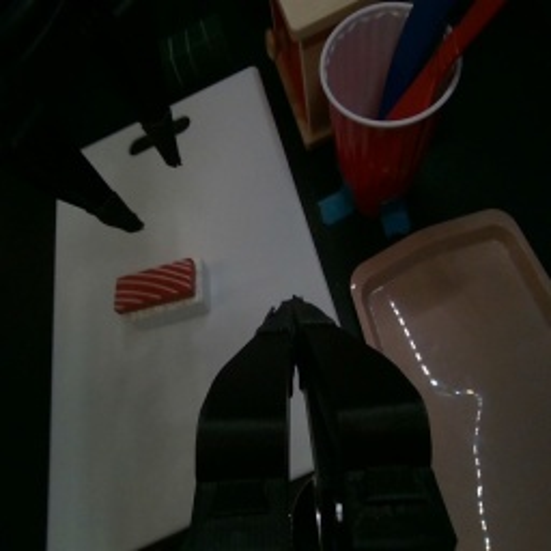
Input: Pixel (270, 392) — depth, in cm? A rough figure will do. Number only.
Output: 8
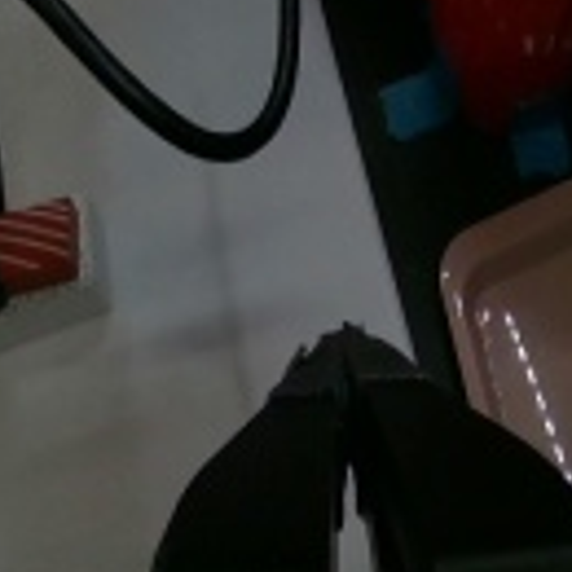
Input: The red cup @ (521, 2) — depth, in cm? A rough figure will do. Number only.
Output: 23
